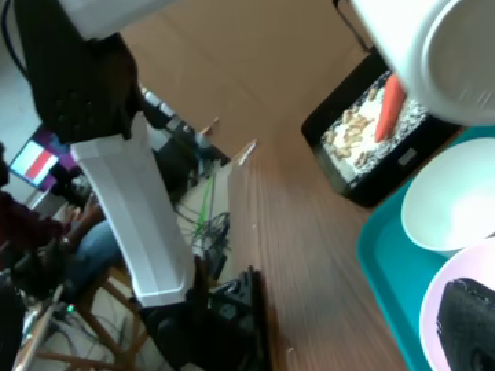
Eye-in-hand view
**what move, relative to the hand itself, reaches the cup at column 483, row 8
No need to be exact.**
Right 0.06 metres, then up 0.05 metres, then forward 0.04 metres

